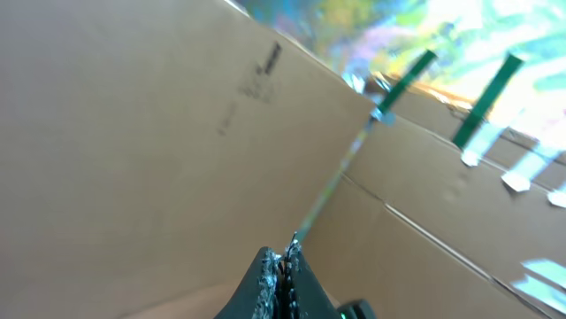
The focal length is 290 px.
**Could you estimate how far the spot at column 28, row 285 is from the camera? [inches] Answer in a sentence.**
Relative to the camera, the spot at column 28, row 285 sits at a depth of 19.3 inches.

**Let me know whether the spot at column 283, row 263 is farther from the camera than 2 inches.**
Yes.

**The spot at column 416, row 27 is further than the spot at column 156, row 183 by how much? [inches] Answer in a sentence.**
In this image, the spot at column 416, row 27 is behind the spot at column 156, row 183 by roughly 19.4 inches.

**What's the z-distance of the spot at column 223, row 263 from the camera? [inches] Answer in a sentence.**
Relative to the camera, the spot at column 223, row 263 sits at a depth of 36.3 inches.

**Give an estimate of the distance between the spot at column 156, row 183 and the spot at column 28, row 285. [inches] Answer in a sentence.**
Measured point to point, the spot at column 156, row 183 and the spot at column 28, row 285 are 10.3 inches apart.

